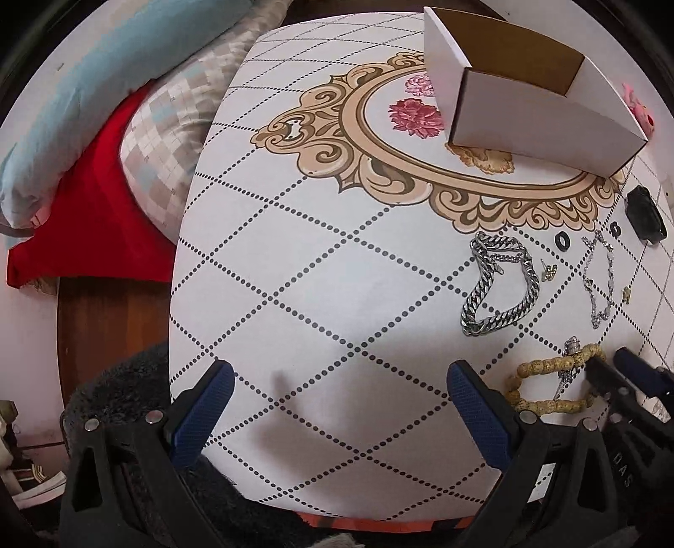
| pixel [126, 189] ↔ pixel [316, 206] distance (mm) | 246 |
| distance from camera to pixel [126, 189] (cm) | 20.9 |
